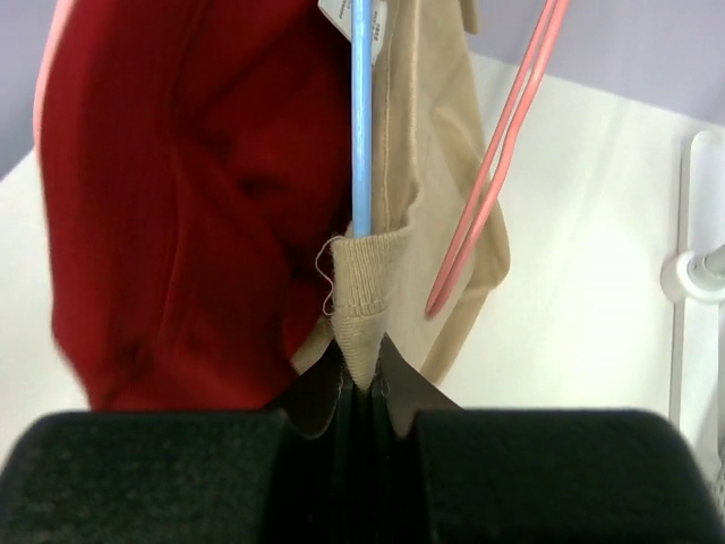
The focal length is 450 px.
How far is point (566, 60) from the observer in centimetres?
54.9

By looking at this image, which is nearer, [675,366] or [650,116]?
[675,366]

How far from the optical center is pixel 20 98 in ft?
1.833

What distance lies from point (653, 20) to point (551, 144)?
0.510 feet

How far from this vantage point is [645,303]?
1.442 feet

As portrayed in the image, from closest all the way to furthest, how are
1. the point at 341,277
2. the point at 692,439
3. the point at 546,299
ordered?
the point at 341,277, the point at 692,439, the point at 546,299

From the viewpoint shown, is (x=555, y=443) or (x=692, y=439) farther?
(x=692, y=439)

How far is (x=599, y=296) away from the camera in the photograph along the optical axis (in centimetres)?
44.5

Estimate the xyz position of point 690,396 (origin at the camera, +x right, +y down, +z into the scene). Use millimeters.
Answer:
(284, 105, 384)

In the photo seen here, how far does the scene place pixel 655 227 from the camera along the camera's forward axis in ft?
1.557

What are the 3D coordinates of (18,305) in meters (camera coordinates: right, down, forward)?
(-0.371, 0.030, 0.466)

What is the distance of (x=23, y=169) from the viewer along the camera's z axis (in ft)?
1.794

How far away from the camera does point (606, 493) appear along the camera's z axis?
31 mm

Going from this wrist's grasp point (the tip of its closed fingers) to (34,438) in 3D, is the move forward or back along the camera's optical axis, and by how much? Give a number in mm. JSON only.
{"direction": "back", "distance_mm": 115}

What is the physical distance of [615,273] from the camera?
45.4cm

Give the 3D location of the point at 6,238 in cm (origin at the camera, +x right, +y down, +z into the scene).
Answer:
(-41.4, -4.4, 50.3)

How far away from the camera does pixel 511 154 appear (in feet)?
1.650

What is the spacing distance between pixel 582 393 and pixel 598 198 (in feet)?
0.727

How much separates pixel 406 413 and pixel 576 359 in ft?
1.301

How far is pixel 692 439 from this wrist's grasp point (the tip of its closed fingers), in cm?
37.2

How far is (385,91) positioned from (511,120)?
17.69 inches

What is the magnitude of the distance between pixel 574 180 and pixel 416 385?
488mm

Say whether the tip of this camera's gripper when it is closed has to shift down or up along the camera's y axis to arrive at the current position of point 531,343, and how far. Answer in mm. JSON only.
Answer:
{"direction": "down", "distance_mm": 45}

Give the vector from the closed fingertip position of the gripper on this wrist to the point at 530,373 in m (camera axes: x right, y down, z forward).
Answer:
(0.155, 0.071, 0.266)

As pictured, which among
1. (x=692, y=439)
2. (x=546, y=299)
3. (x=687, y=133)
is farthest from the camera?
(x=687, y=133)

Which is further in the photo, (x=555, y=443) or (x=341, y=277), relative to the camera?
(x=341, y=277)

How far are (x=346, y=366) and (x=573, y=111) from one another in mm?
562
